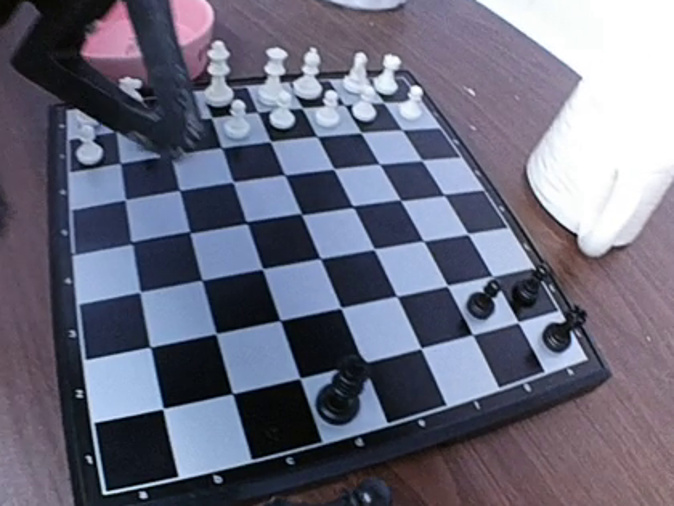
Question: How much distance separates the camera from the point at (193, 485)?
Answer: 0.202 meters

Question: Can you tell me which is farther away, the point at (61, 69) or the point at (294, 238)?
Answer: the point at (294, 238)

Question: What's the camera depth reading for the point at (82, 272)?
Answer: 0.255 meters

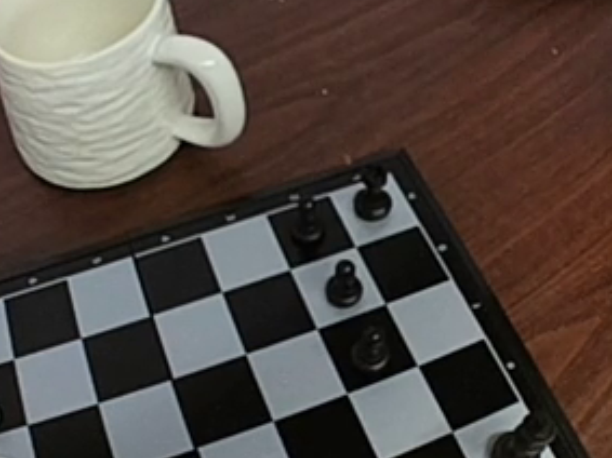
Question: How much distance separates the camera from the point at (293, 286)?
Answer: 0.316 meters

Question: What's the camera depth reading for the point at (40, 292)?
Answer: 0.315 meters

